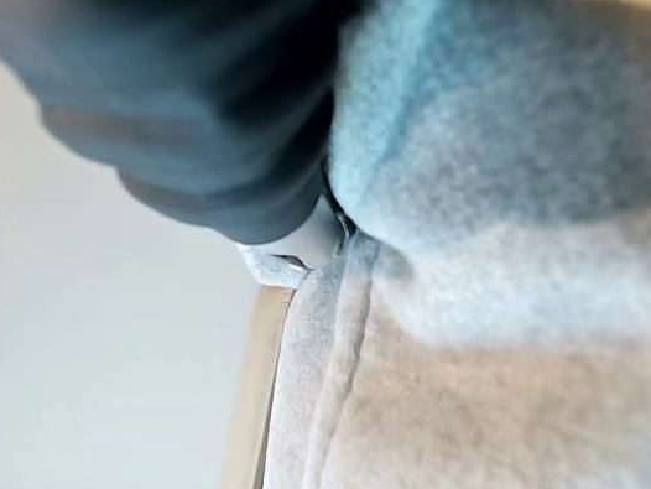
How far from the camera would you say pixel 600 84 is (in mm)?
62

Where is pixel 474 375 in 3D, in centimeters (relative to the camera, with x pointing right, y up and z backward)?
(3.1, -2.7, -8.1)

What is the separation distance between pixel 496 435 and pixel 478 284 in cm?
2.9

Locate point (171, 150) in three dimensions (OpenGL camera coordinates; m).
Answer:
(-0.024, 0.015, -0.060)

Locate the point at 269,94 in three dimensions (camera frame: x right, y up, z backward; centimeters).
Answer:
(-0.9, 2.3, -6.0)

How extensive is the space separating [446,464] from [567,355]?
0.032 m

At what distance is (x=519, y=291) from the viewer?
0.239 feet

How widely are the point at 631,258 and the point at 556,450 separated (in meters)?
0.035

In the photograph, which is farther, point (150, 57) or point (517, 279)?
point (517, 279)

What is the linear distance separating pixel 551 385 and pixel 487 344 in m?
0.013

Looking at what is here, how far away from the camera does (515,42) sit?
0.063m

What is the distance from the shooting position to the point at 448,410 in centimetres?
8.2

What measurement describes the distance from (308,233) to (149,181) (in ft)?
0.125

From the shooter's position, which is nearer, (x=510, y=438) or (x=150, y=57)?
(x=150, y=57)

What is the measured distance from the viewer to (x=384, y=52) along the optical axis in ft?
0.222

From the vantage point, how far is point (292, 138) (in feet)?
0.231

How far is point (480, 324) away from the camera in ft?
0.257

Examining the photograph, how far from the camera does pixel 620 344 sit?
65 millimetres

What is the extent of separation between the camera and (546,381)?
2.85 inches
